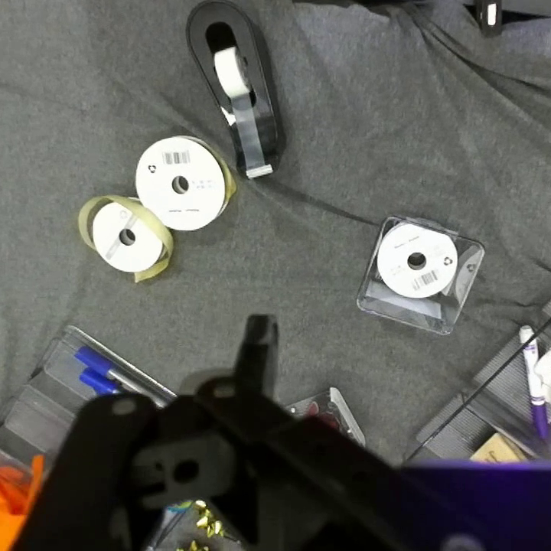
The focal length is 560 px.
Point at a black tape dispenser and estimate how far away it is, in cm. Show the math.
Position in the image: (267, 114)
Opposite edges: (213, 97), (272, 73)
Apparent span = √((272 − 213)² + (97 − 73)²) = 64 px
Real span ≈ 6.2 cm
Depth = focal length × real span / apparent span = 560 × 6.2 / 64 = 54.2 cm
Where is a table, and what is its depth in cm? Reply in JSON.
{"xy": [313, 253], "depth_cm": 63.8}
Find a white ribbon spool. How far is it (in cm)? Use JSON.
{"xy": [404, 270], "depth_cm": 59.3}
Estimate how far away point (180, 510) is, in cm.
76.3
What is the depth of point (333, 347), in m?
0.677
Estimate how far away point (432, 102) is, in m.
0.557
